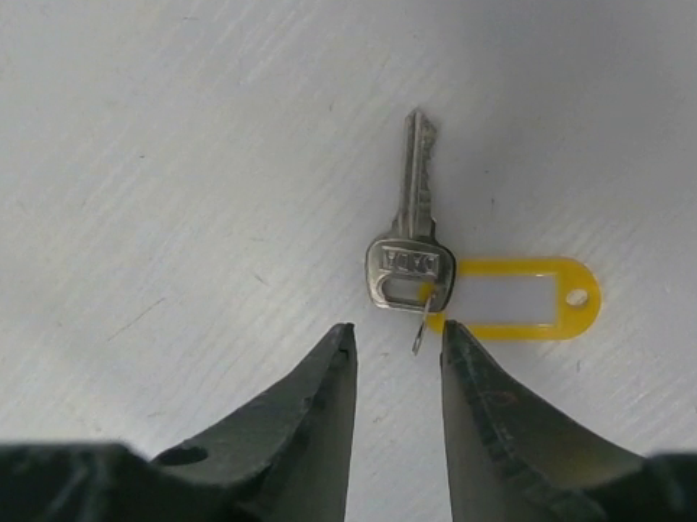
Q1. Sideways bump of the yellow tag seen at 579,292 with the gripper: leading edge is right or left, camera view?
A1. right

Q2. Would at least one of these be false in the camera view: 'the yellow tag seen at 579,292 is right of the gripper', 'the gripper is left of the yellow tag seen at 579,292'?
A2. no

